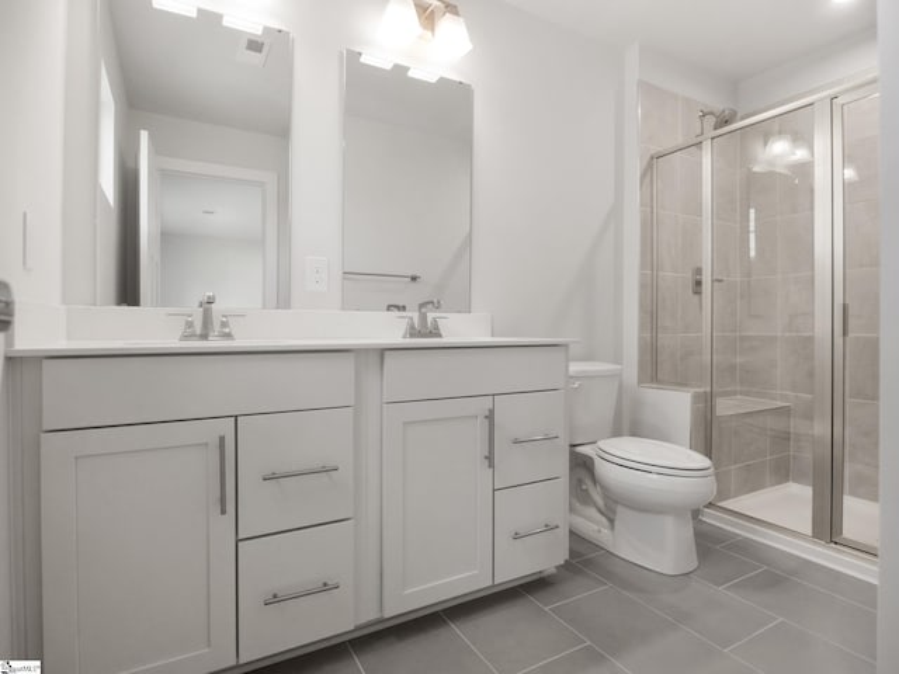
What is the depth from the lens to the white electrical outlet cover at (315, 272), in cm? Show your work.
Edge pixels: (317, 256), (317, 292)
Real span across the line of sight ≈ 13.2 cm
Apparent span = 292 - 256 = 36 px
Focal length ≈ 470 px
Depth = focal length × real span / apparent span = 470 × 13.2 / 36 = 172.3 cm
